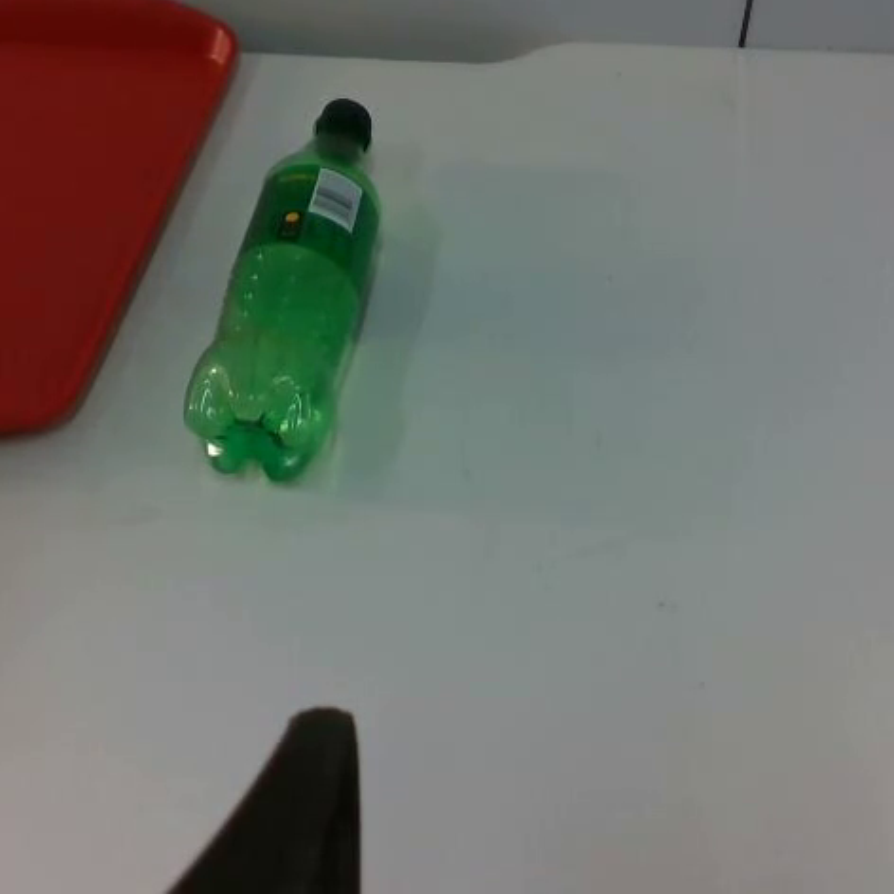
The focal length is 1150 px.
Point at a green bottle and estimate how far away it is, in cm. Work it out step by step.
Pixel: (264, 383)
Edges: (234, 268), (361, 311)
Size in pixels = sqrt((361 - 234)**2 + (311 - 268)**2) = 134 px
Real size ~ 6.1 cm
Distance = focal length * real size / size in pixels = 1150 * 6.1 / 134 = 52.4 cm
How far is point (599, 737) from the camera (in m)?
0.42
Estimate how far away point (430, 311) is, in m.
0.58
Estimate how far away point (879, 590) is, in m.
0.46
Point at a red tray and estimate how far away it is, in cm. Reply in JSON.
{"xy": [2, 135], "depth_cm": 68.4}
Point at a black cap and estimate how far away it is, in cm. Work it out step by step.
Pixel: (343, 118)
Edges: (322, 112), (370, 129)
Size in pixels = sqrt((370 - 322)**2 + (129 - 112)**2) = 51 px
Real size ~ 2.7 cm
Distance = focal length * real size / size in pixels = 1150 * 2.7 / 51 = 60.9 cm
